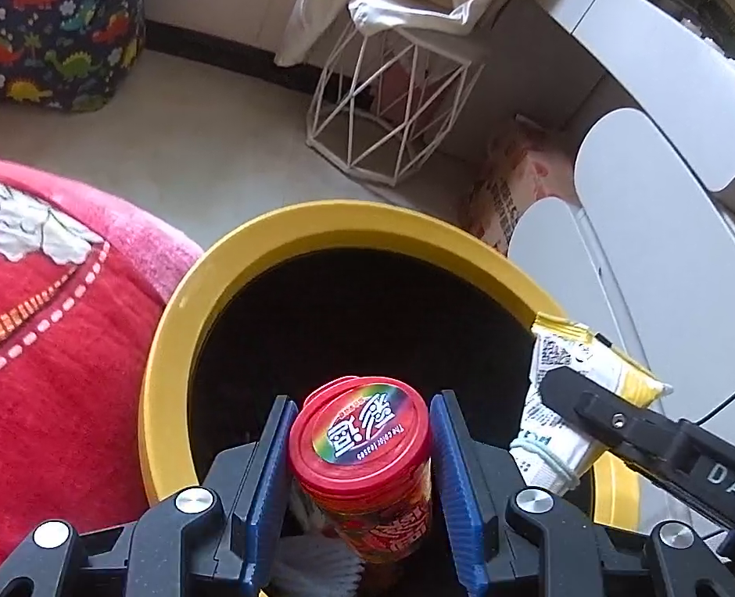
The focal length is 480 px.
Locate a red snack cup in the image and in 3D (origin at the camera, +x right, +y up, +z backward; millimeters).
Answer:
(363, 473), at (-1, -39, -102)

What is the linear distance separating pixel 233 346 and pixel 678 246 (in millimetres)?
500

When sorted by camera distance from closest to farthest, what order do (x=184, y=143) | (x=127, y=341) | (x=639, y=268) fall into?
(x=127, y=341) < (x=639, y=268) < (x=184, y=143)

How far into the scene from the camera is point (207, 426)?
0.646ft

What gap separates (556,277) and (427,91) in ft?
2.03

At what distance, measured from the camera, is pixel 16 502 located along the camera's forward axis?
13.0 centimetres

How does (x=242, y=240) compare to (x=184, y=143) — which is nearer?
(x=242, y=240)

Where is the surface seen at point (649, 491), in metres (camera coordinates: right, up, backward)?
(0.314, -0.213, -0.437)

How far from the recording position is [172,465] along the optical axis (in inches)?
5.90

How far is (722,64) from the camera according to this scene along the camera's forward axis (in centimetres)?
42.4

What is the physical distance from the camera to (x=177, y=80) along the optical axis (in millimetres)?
1142

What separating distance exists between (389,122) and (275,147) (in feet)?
1.02

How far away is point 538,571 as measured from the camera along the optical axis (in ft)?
0.22

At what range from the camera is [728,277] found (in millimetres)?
400

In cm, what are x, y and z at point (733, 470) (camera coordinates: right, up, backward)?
(10.3, -4.8, -10.0)

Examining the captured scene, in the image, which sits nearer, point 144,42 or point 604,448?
point 604,448

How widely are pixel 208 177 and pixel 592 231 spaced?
785 mm

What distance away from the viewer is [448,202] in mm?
1303
